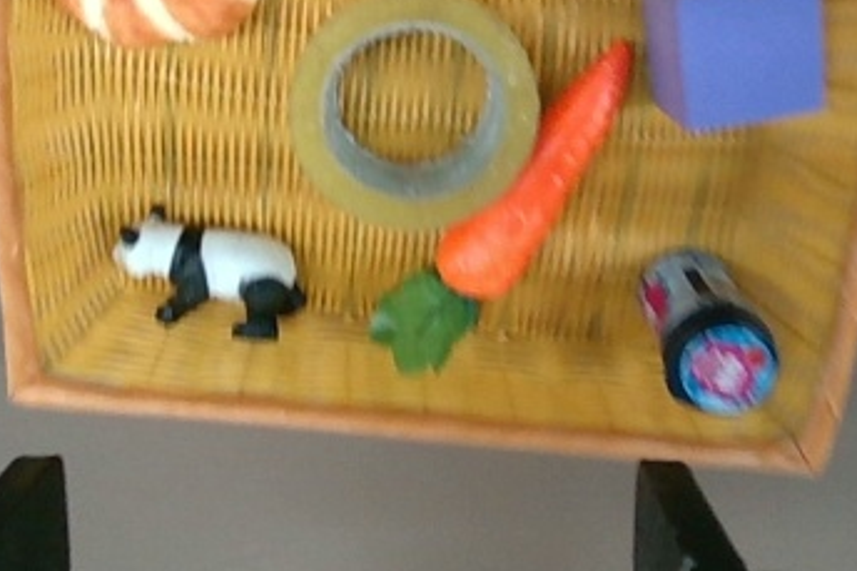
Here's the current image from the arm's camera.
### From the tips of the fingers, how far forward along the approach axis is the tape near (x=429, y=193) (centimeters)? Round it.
29

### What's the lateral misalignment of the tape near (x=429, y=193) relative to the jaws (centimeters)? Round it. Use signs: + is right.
2

